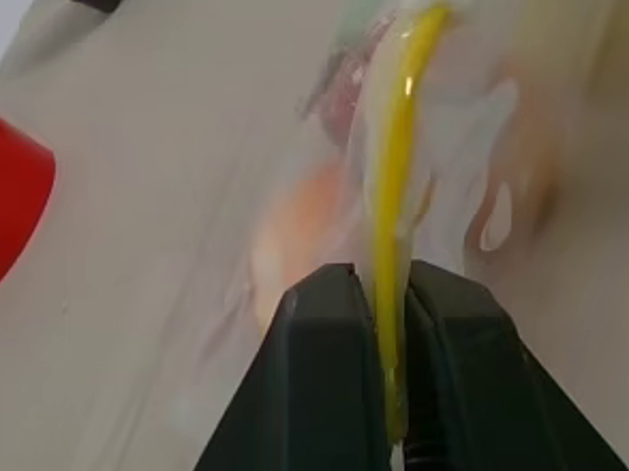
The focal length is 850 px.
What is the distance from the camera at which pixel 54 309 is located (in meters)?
0.361

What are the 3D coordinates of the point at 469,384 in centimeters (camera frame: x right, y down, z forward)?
(1.3, 1.2, 7.1)

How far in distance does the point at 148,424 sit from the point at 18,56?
454mm

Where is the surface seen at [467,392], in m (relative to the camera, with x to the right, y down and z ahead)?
(0.013, 0.013, 0.070)

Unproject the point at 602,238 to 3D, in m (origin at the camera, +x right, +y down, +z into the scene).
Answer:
(0.061, 0.001, 0.180)

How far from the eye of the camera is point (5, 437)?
1.083ft

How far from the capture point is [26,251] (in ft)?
1.378

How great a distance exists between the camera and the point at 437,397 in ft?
0.237

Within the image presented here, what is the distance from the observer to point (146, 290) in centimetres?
31.0

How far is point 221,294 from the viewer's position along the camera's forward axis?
0.275m

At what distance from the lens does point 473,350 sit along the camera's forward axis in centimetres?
7.4

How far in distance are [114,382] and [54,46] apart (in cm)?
35.8

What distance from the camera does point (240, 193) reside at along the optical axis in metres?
0.299

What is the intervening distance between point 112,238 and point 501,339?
0.979ft

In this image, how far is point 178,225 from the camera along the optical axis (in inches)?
12.58

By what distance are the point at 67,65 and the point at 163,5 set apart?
0.105 m
